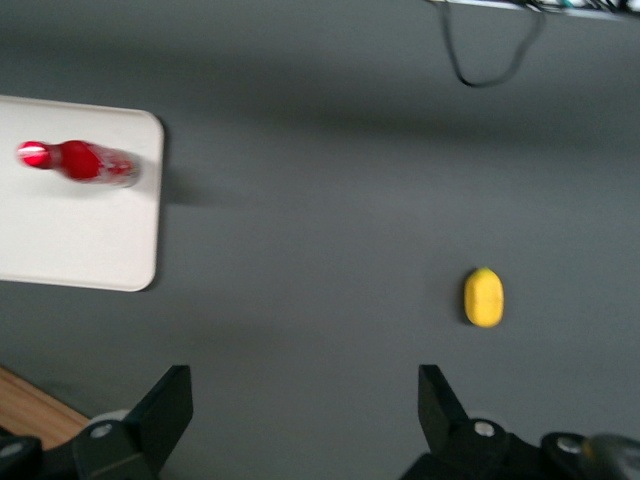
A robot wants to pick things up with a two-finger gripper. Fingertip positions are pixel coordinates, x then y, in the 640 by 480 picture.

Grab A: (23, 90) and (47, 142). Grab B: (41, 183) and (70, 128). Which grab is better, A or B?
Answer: B

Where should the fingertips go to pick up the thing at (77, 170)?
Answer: [[51, 126], [73, 189]]

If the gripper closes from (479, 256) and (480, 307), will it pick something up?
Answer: No

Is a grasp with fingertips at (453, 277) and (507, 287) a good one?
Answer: Yes

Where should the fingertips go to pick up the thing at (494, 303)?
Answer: [[454, 312], [501, 280]]

